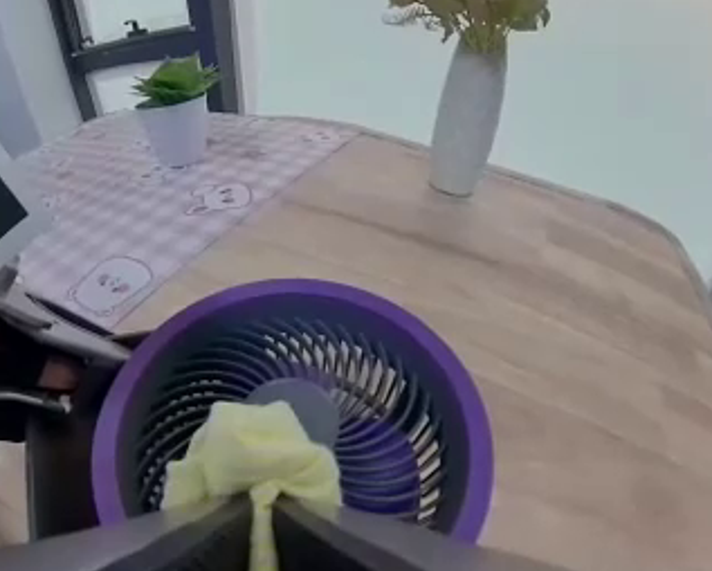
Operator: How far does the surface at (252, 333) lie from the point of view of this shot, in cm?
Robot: The surface at (252, 333) sits about 16.7 cm away.
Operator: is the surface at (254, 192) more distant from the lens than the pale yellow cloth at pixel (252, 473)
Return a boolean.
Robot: True
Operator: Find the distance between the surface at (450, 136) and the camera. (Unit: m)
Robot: It's 0.411 m away.
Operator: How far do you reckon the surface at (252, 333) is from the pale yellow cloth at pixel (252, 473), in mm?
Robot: About 81 mm.
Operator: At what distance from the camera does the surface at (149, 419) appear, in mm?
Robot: About 118 mm from the camera.
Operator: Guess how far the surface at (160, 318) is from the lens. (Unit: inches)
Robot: Its depth is about 9.7 in.
